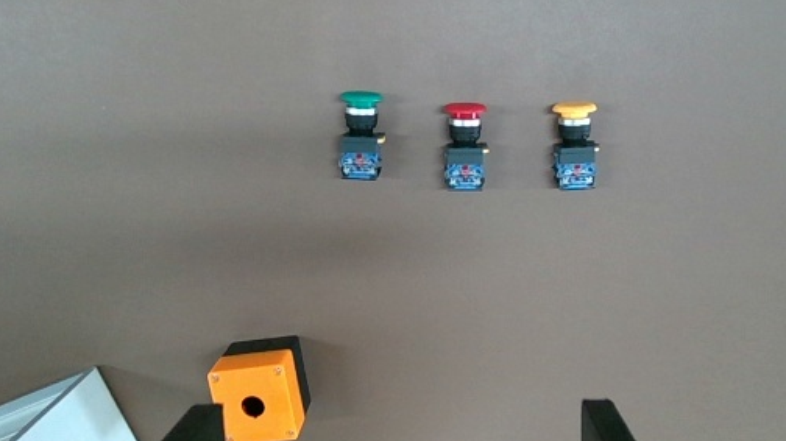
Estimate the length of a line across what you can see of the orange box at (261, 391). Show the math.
Actual span ≈ 9.1 cm
Edge pixels: (212, 397), (308, 386)
Apparent span = √((308 − 212)² + (397 − 386)²) = 97 px
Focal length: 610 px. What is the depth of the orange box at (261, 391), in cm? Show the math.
Distance = focal length × actual span / apparent span = 610 × 9.1 / 97 = 57.2 cm
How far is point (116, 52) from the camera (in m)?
0.557
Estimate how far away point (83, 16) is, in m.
0.550
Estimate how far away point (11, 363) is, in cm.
62.3
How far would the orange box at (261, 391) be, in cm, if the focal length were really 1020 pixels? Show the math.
Distance = focal length × actual span / apparent span = 1020 × 9.1 / 97 = 95.7 cm
